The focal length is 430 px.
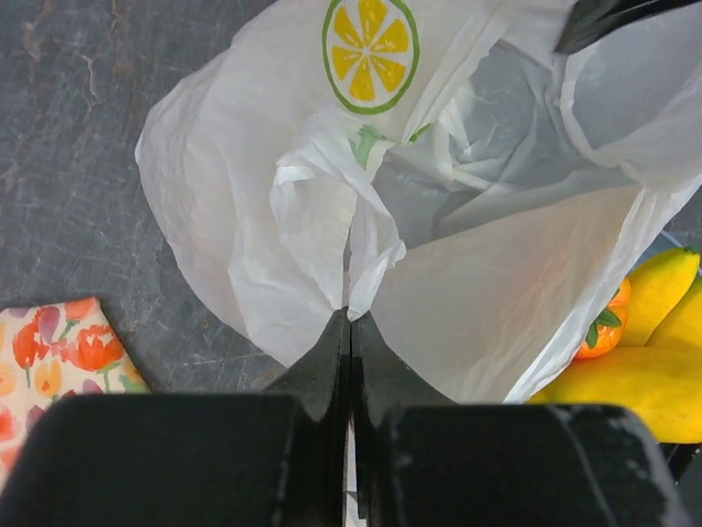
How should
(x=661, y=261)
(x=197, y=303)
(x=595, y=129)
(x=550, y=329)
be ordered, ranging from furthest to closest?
(x=197, y=303) → (x=595, y=129) → (x=661, y=261) → (x=550, y=329)

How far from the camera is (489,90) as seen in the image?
1.151ft

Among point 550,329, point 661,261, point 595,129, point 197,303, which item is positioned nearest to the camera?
point 550,329

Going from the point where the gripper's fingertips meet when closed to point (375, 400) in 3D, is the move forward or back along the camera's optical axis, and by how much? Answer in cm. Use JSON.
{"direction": "back", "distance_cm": 7.4}

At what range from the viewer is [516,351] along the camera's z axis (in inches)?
8.62

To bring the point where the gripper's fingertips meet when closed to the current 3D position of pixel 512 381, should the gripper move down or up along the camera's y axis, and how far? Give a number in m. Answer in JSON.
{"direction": "down", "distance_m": 0.038}

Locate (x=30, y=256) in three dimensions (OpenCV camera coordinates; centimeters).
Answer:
(-29.5, -0.8, 38.3)

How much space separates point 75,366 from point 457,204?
1.120 feet

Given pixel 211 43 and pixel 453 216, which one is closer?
pixel 453 216

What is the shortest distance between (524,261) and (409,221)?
0.380ft

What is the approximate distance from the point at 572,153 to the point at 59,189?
1.452 ft

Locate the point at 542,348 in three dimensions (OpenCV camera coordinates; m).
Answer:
(0.091, 0.041, 0.210)

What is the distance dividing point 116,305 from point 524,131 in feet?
1.254

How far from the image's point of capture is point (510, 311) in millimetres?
239

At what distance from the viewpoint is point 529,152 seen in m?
0.350

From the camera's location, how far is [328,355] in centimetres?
10.2

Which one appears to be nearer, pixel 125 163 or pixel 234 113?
pixel 234 113

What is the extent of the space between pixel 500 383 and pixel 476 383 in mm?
13

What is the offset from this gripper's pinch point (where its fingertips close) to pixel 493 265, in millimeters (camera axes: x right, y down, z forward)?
(86, -19, 119)

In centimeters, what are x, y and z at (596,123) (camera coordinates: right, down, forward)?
(18.5, -11.0, 33.1)

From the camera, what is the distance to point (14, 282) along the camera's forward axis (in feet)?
1.259

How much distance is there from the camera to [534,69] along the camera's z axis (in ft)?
1.111

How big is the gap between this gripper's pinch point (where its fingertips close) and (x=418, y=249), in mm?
171

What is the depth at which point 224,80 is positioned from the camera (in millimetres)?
229

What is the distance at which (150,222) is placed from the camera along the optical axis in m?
0.380

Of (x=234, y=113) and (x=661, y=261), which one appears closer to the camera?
(x=234, y=113)

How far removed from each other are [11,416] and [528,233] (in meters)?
0.428
